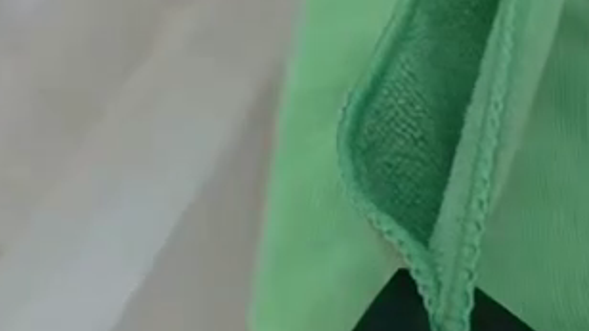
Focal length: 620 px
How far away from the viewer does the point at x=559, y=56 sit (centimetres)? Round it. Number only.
24
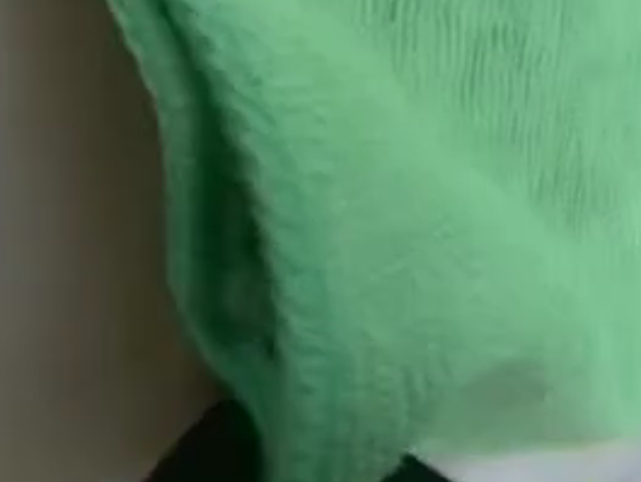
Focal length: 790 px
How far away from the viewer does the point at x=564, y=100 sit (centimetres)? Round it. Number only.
14
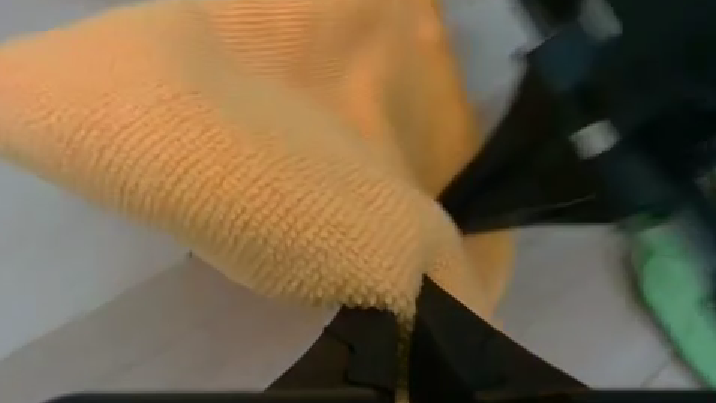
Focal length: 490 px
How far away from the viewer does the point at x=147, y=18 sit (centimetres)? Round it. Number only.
11
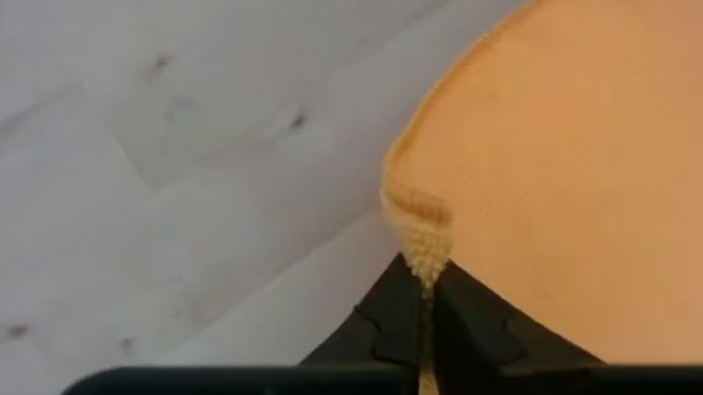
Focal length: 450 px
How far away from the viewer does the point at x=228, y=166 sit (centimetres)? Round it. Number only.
16
